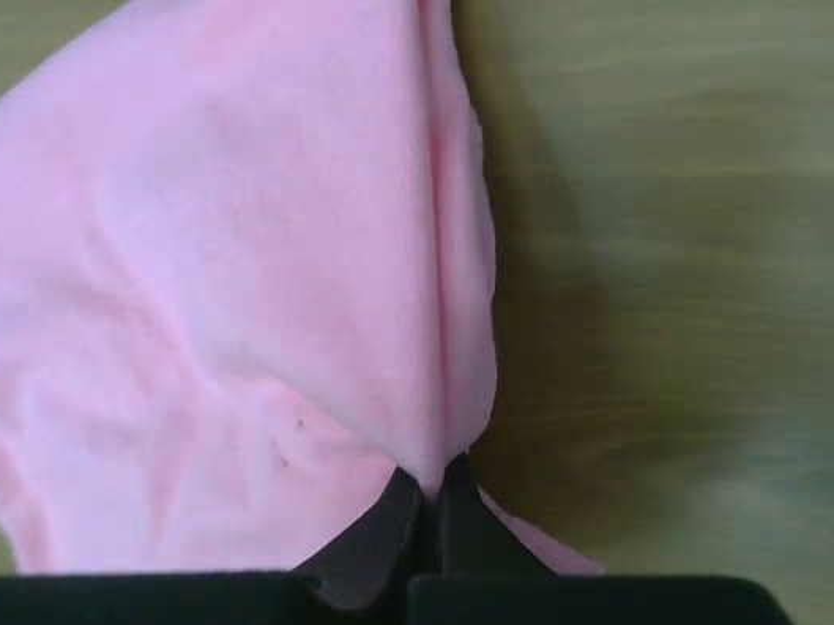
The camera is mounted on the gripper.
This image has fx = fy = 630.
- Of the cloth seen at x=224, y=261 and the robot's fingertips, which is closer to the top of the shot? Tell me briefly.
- The cloth seen at x=224, y=261 is closer to the top edge than the robot's fingertips.
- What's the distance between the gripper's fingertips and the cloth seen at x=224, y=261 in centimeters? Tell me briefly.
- approx 9.0 centimetres
